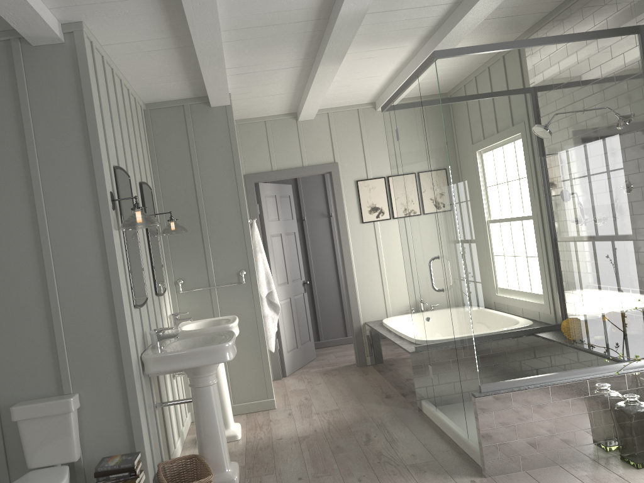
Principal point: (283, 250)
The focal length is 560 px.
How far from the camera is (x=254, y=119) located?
586cm

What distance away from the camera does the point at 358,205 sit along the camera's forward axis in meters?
5.95

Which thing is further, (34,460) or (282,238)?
(282,238)

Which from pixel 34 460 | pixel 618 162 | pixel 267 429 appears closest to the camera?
pixel 34 460

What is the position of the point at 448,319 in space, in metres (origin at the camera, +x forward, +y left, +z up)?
(3.46, -1.03, -0.43)

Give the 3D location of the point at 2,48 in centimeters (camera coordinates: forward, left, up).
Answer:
(301, 152, 109)

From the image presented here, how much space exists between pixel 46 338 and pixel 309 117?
12.1 feet

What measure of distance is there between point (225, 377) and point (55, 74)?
2.45 metres

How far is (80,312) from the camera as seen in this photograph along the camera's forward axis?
305 cm

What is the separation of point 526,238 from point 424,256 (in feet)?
2.56

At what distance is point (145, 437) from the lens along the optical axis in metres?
3.10

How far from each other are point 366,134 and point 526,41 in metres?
2.91

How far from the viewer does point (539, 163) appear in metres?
3.10

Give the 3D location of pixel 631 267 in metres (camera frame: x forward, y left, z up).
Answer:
(3.13, -1.97, -0.10)

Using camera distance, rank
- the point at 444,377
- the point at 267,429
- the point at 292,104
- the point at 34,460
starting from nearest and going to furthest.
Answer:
the point at 34,460
the point at 444,377
the point at 267,429
the point at 292,104

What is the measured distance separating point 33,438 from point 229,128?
293cm

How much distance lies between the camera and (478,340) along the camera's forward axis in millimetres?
3085

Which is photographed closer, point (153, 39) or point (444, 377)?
point (153, 39)

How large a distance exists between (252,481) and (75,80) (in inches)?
101

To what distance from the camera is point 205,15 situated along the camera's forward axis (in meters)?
2.94

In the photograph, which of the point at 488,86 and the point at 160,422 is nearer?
the point at 488,86

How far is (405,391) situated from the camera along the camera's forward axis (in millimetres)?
4587

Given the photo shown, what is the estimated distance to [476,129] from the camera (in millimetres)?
3076
